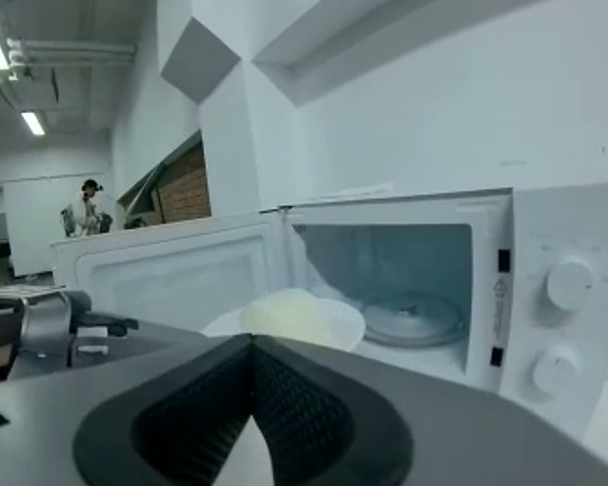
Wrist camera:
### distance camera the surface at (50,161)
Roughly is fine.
139 inches

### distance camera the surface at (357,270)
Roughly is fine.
25 inches

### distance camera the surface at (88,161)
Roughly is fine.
155 inches

